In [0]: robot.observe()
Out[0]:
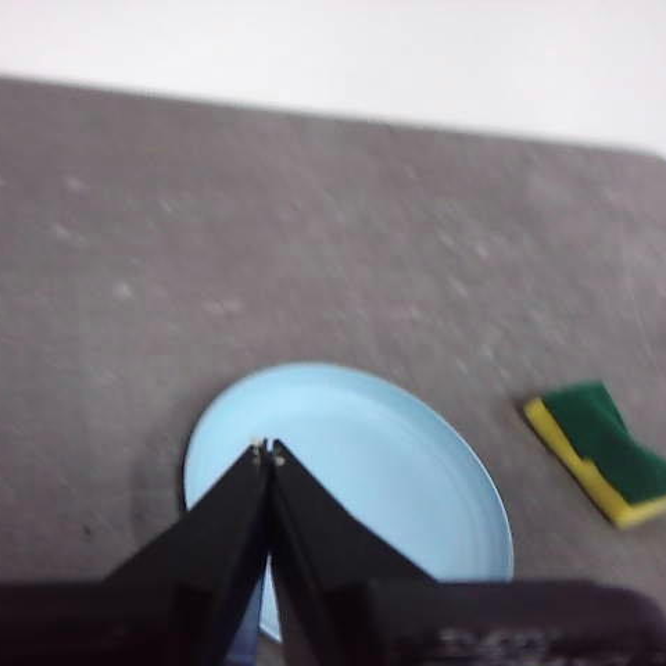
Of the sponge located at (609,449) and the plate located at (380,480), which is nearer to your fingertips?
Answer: The plate is closer.
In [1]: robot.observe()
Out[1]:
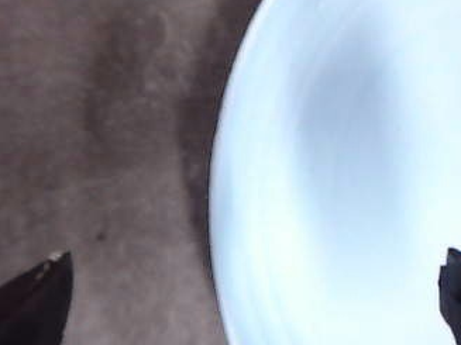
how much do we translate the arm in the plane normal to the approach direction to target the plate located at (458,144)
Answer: Adjust 60 mm right and 4 mm up.
